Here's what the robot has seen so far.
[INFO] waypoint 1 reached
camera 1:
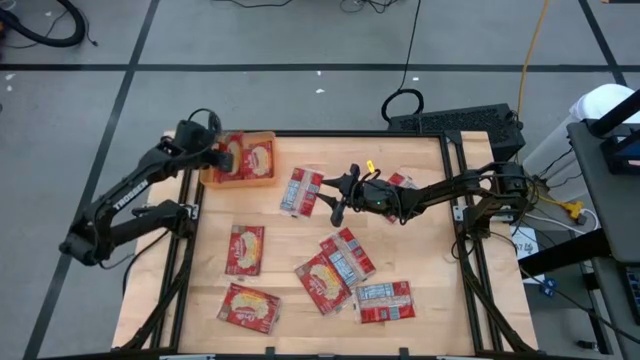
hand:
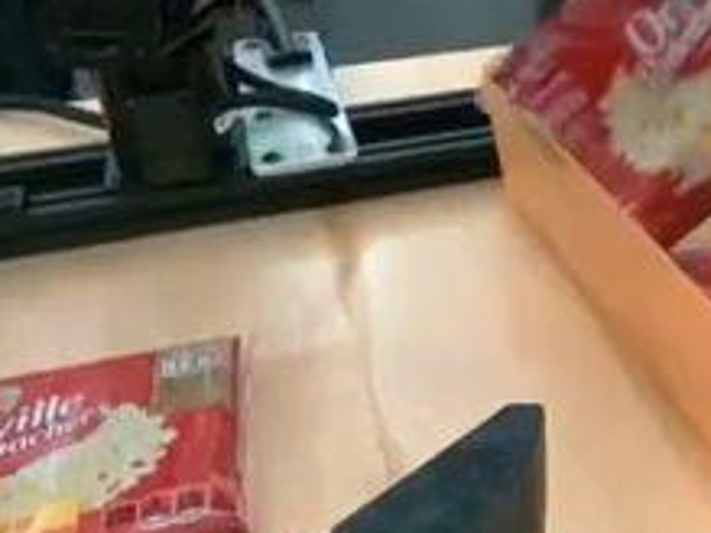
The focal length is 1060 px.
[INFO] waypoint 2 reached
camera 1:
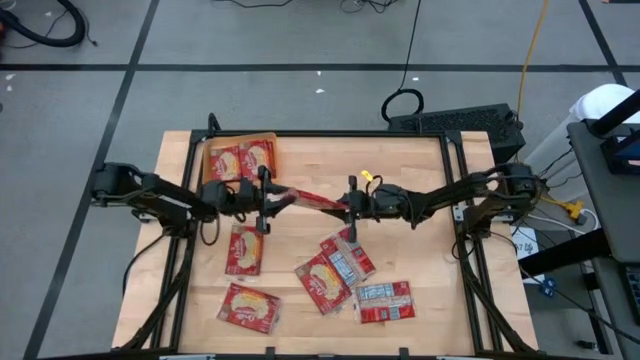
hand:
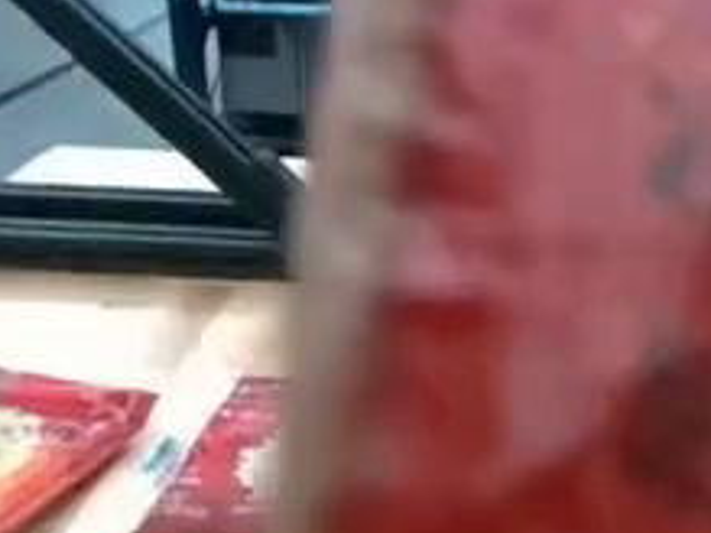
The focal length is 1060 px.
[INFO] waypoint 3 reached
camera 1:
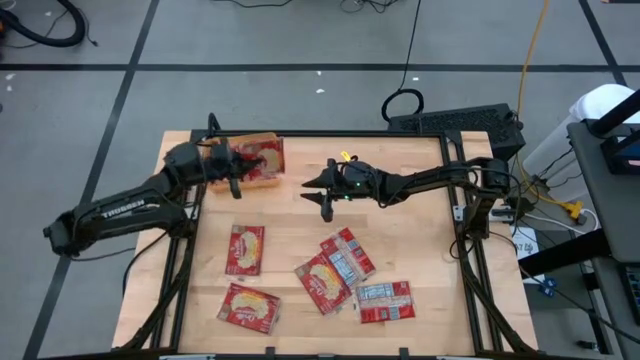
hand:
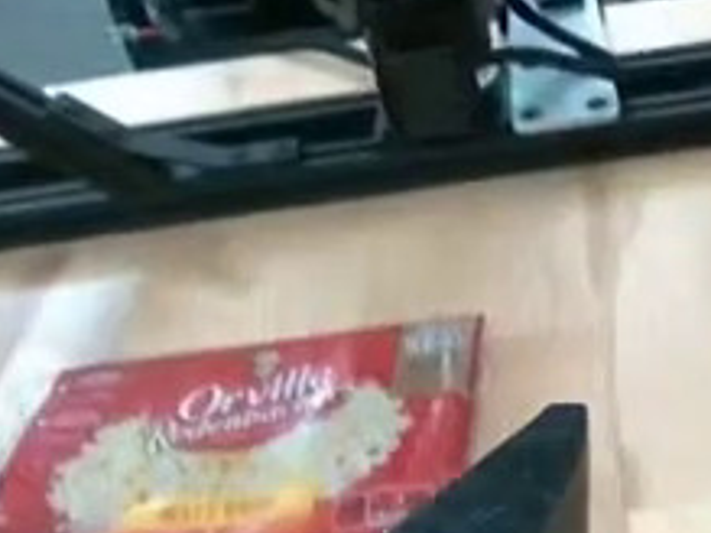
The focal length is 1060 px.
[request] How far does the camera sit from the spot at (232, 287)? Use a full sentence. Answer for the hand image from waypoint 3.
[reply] The spot at (232, 287) lies at roughly 45.9 cm from the camera.
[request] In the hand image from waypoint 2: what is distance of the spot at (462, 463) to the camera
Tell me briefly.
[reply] The depth of the spot at (462, 463) is 5.4 cm.
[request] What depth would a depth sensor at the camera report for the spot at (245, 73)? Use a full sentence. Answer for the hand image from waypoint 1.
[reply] From the look of it, the spot at (245, 73) is 56.8 cm from the camera.
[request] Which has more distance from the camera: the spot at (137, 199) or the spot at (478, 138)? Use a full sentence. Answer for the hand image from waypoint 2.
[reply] For the spot at (478, 138) versus the spot at (137, 199), the deeper object is the spot at (137, 199).
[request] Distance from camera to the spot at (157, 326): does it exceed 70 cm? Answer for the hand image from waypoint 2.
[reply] No
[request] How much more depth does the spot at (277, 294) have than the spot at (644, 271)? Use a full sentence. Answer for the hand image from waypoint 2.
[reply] How much farther the spot at (277, 294) is than the spot at (644, 271) from the camera: 49.3 cm.
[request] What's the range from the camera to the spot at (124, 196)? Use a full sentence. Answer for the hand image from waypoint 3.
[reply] In camera coordinates, the spot at (124, 196) has a depth of 50.7 cm.
